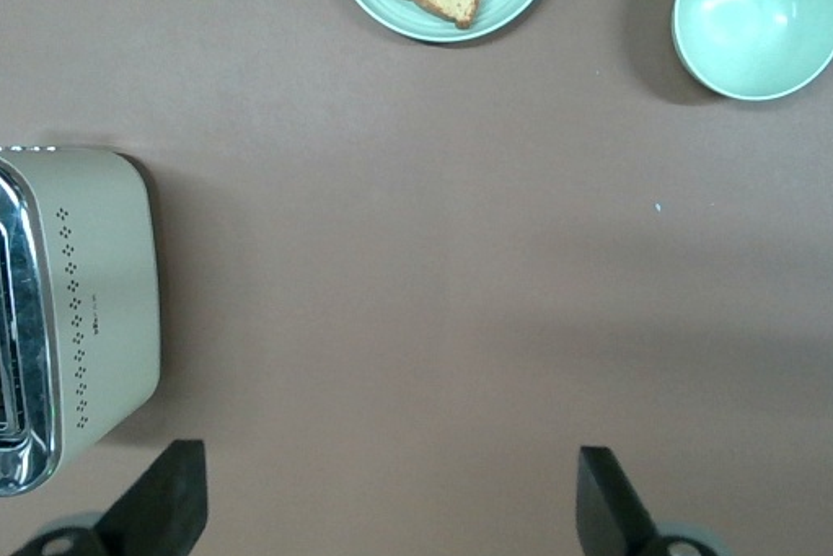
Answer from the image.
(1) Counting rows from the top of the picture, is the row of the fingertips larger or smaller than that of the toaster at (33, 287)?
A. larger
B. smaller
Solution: A
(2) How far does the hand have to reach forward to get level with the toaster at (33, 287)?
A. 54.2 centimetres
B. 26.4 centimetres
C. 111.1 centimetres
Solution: B
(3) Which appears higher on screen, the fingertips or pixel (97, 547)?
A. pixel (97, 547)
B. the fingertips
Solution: B
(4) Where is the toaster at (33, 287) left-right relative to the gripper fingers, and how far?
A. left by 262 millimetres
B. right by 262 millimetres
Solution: A
